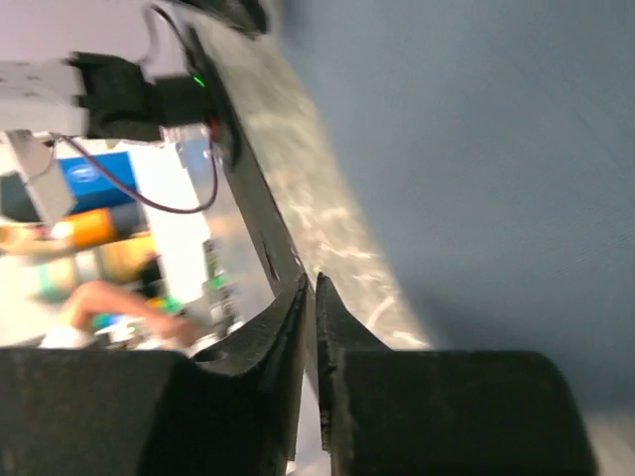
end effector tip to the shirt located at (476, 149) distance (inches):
3.1
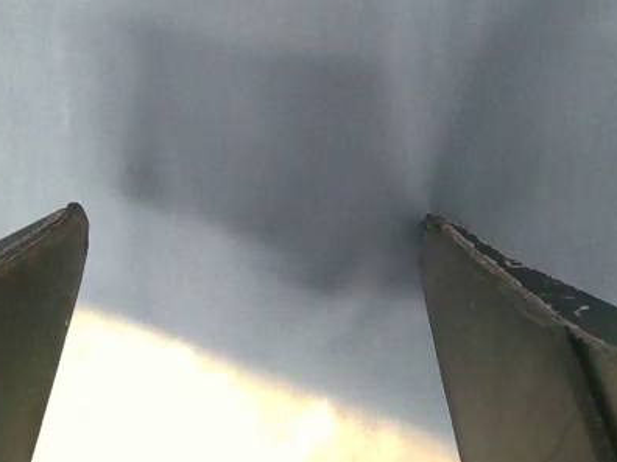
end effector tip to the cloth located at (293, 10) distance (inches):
2.2
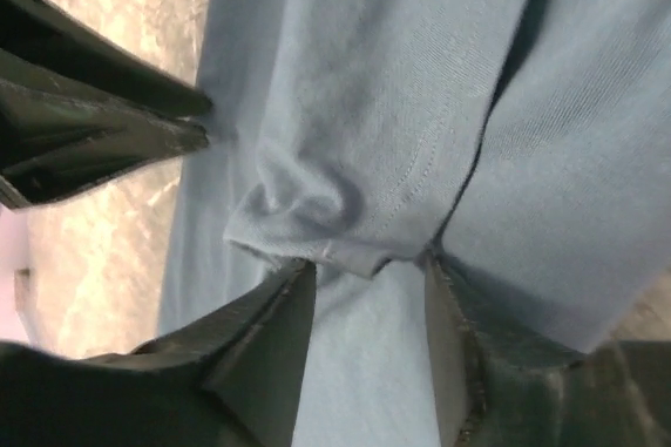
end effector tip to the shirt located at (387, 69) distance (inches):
2.5
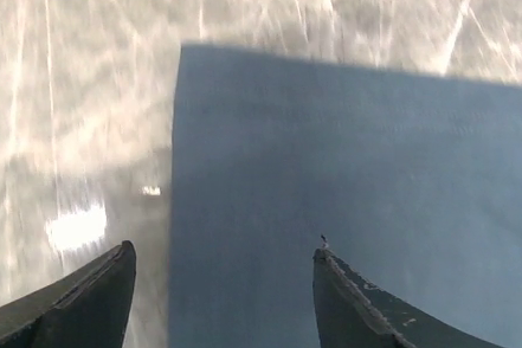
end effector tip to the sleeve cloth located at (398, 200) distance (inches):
3.0
